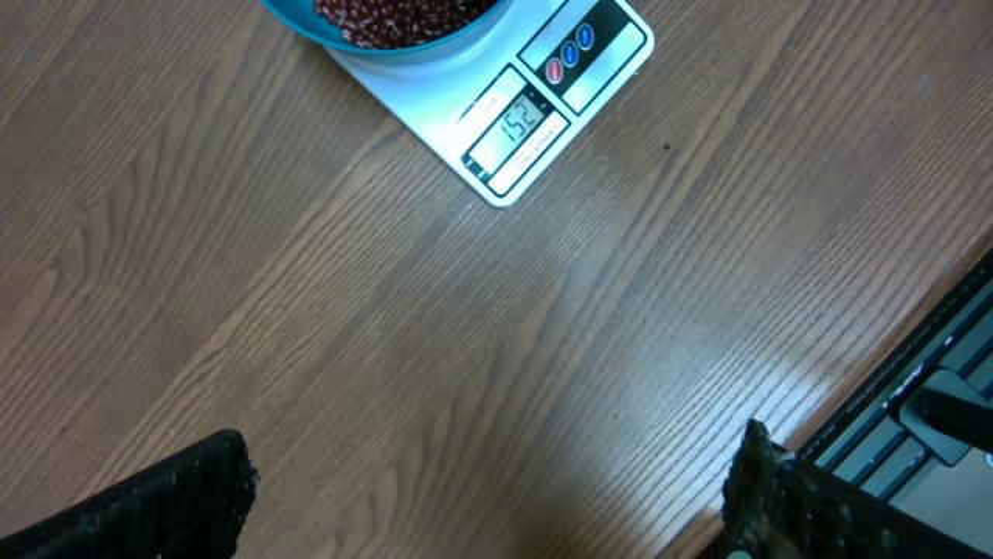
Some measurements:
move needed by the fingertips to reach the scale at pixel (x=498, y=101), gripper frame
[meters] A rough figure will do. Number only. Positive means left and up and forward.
[+0.00, +0.03, +0.27]
